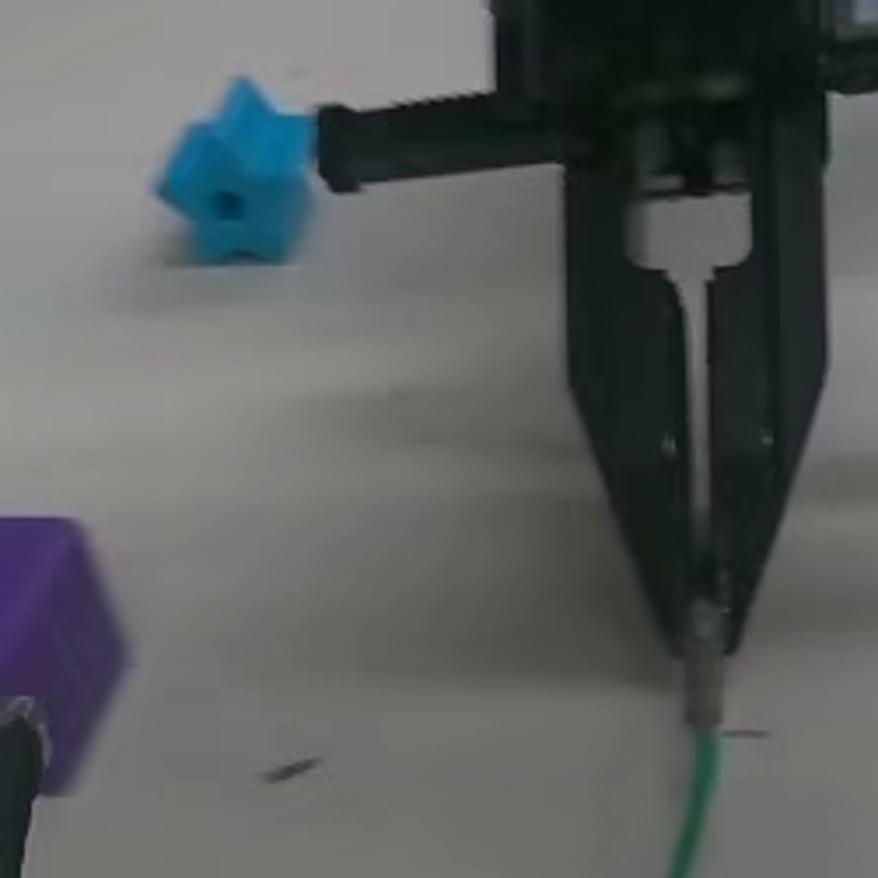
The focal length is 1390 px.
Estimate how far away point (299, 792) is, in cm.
18.9
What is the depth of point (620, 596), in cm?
20.7
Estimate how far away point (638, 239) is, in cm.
18.7
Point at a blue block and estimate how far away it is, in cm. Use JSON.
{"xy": [236, 176], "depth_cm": 29.2}
